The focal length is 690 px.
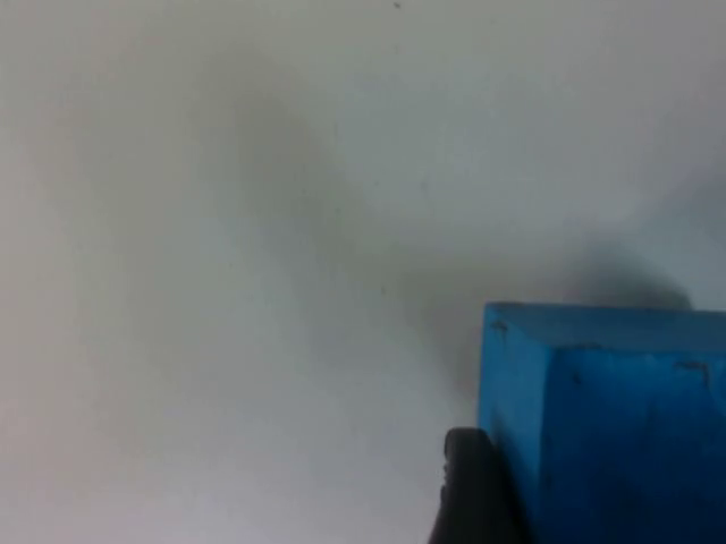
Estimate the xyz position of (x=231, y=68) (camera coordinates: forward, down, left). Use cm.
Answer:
(13.9, -4.3, 2.7)

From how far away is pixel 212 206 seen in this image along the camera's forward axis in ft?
0.468

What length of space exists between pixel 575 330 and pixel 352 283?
5.5 centimetres

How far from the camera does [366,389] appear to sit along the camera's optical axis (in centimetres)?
14.7

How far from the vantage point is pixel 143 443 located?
14.9 cm

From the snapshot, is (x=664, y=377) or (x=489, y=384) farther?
(x=489, y=384)

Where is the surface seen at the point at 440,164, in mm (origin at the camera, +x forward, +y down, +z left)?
(141, -24, -15)

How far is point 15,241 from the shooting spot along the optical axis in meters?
0.144

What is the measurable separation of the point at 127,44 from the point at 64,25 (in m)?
0.013

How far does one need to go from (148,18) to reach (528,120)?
0.255 feet

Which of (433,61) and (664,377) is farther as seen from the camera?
(433,61)

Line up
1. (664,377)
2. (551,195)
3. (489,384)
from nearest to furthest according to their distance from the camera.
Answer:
(664,377) < (489,384) < (551,195)

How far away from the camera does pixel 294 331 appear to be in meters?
0.146

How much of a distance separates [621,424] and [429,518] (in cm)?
2.6

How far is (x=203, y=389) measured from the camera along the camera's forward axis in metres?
0.147

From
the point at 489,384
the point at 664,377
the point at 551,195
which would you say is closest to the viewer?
the point at 664,377

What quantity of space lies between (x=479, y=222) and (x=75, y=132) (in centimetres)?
8.3

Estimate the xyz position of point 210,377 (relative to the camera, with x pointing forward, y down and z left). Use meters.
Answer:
(0.147, 0.020, 0.033)

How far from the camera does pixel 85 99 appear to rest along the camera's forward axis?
14.0cm

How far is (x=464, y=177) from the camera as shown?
14.2 cm

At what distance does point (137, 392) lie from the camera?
148mm

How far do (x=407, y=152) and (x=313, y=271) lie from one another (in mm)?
31

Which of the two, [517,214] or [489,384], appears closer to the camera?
[489,384]
